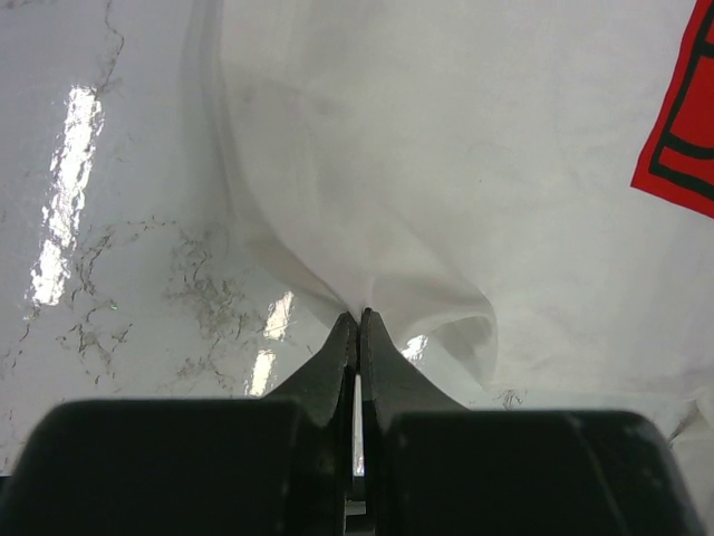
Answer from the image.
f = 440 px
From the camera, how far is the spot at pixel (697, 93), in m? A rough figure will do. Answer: approx. 0.24 m
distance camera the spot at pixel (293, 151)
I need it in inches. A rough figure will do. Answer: approx. 6 in
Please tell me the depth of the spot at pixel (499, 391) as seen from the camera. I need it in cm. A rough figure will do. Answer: approx. 24 cm
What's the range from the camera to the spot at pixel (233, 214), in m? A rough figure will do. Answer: approx. 0.16 m
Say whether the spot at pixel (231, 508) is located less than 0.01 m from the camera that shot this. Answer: no
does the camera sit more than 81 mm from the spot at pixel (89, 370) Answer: yes
